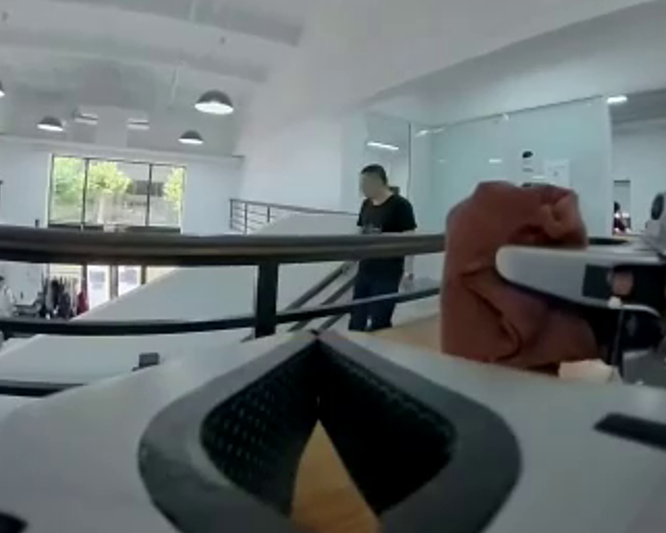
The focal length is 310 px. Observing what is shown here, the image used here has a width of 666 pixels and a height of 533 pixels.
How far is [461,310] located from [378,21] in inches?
137.22

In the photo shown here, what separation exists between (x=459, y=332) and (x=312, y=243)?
2.381 ft

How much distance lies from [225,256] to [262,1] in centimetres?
422.4

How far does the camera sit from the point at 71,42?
3224 millimetres

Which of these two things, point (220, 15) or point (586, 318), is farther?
point (220, 15)

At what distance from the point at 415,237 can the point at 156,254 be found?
872 millimetres

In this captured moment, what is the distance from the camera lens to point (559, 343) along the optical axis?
0.615ft

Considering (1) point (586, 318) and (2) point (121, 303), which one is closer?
(1) point (586, 318)

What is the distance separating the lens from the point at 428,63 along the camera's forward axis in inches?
87.49

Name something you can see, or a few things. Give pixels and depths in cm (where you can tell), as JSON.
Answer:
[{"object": "cloth", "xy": [478, 305], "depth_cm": 21.6}, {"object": "railing", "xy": [171, 243], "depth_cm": 72.0}, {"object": "person", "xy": [376, 210]}]

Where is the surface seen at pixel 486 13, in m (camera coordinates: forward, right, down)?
(1.657, 1.172, -1.749)

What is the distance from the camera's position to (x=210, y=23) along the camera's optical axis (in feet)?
11.040

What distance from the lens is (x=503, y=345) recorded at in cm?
20.6

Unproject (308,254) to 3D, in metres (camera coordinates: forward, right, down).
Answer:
(0.921, -0.072, -0.035)

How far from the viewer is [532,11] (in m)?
1.403

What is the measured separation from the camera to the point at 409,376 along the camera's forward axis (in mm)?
90

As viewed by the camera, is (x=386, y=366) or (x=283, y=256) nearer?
(x=386, y=366)

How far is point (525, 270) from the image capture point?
0.620 ft
